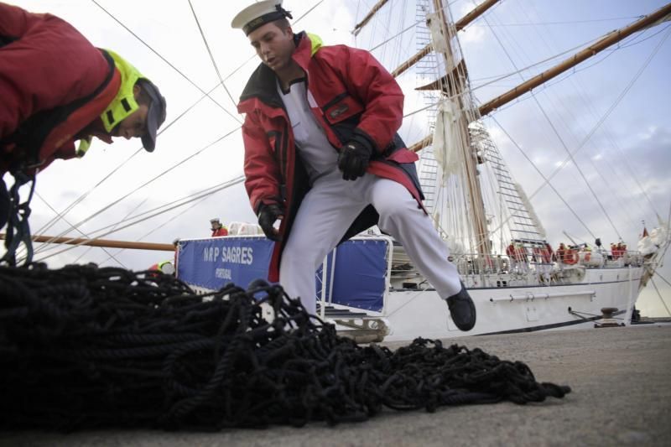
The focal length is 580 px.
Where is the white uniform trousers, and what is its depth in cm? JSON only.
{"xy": [338, 218], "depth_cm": 295.2}
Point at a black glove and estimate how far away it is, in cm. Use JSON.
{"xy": [354, 159], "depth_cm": 260.7}
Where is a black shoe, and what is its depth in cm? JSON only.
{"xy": [462, 309], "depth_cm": 282.4}
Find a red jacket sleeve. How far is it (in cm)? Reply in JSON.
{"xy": [371, 92], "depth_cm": 278.6}
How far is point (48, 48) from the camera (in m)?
1.91
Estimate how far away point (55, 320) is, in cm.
143.4
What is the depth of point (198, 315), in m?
1.69
